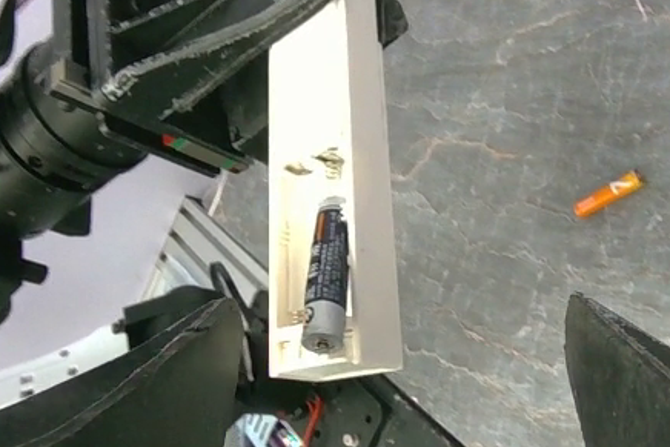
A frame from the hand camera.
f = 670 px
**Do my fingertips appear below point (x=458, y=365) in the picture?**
no

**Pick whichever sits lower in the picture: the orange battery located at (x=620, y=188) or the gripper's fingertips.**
the gripper's fingertips

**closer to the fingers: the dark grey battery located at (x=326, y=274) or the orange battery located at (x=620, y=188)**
the dark grey battery

